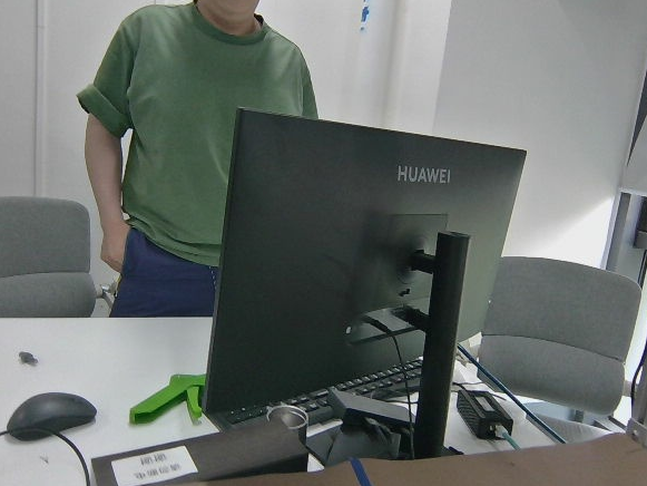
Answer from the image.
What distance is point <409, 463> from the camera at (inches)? 21.4 in.
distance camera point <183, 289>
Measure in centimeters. 120.9 cm.
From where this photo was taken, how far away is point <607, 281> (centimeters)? 149.4 cm.
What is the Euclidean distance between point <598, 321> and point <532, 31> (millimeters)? 1053 mm.
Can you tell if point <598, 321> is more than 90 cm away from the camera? Yes.
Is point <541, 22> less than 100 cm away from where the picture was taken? No.
